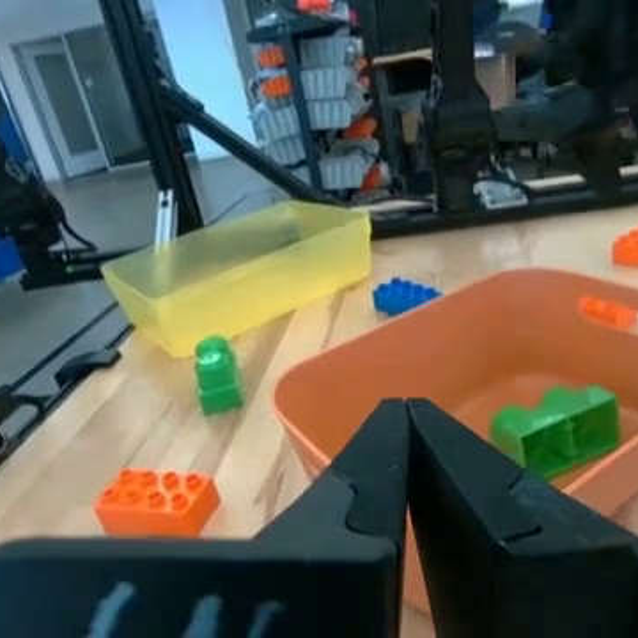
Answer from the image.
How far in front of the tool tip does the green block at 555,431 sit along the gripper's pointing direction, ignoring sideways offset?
16.2 cm
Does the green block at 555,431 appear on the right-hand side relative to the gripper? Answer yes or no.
yes
